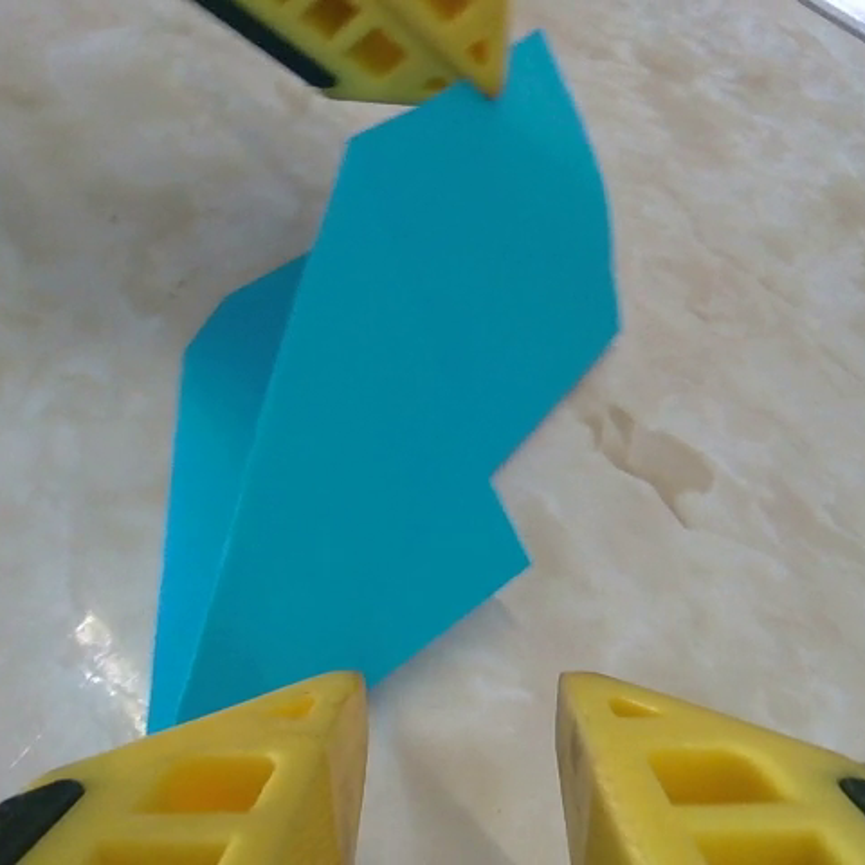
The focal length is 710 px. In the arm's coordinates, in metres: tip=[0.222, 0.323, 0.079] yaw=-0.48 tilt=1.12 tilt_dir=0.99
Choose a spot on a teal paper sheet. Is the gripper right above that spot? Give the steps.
Teal paper sheet: at (341, 449)
Going straight down, the gripper lands at: (393, 811)
Error right in the image: about -0.020 m
Error up in the image: about 0.055 m
Image right, in the arm's axes = (cos(yaw), sin(yaw)) = (cos(-0.48), sin(-0.48)) = (0.887, -0.462)
Image up, in the arm's axes = (-sin(yaw), cos(yaw)) = (0.462, 0.887)
Move = error right * image right + error up * image up = -0.020 * (0.887, -0.462) + 0.055 * (0.462, 0.887) = (0.008, 0.058) m
New position = tip + move = (0.222, 0.323) + (0.008, 0.058) = (0.230, 0.381) m
Length of the move = sqrt(0.008^2 + 0.058^2) = 0.059 m
Lined up (within 0.02 m)? 0.059 >= 0.02, so no
